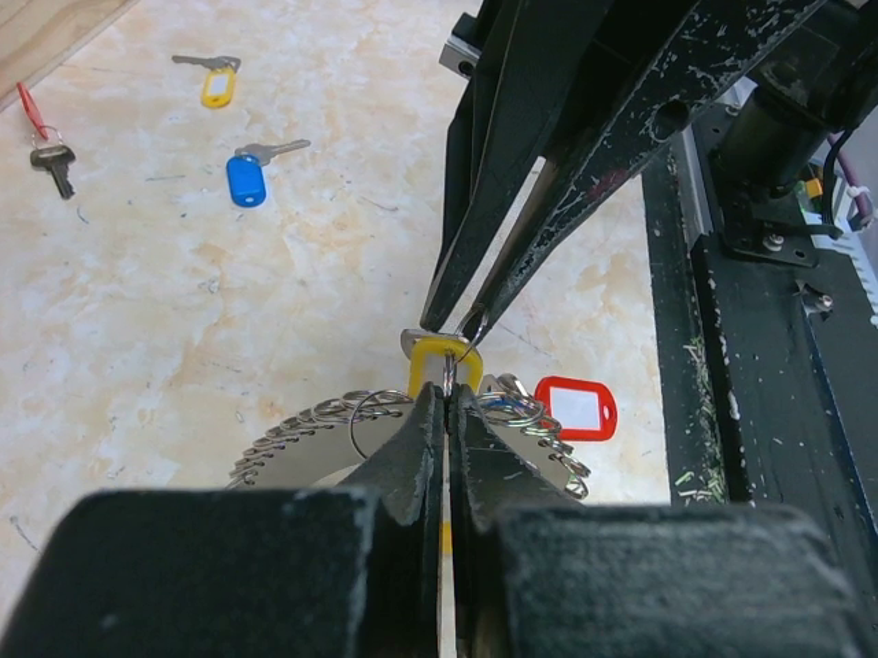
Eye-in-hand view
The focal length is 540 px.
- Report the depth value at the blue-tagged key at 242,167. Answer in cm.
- about 35.8 centimeters
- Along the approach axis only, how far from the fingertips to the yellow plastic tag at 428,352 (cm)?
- about 1.7 centimeters
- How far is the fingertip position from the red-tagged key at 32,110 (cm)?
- about 37.9 centimeters
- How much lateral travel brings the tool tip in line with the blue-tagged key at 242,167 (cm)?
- left 14.0 centimeters
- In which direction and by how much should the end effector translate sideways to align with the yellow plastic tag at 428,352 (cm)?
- left 0.6 centimeters
